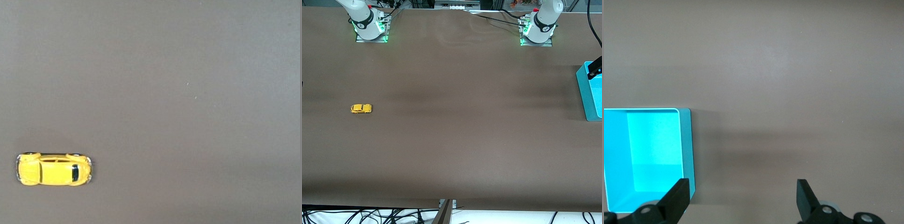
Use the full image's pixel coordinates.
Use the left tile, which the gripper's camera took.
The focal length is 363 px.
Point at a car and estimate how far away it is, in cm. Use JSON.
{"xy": [53, 170], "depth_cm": 51.0}
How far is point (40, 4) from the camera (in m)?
0.495
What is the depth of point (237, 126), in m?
0.531
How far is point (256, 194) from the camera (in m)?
0.552
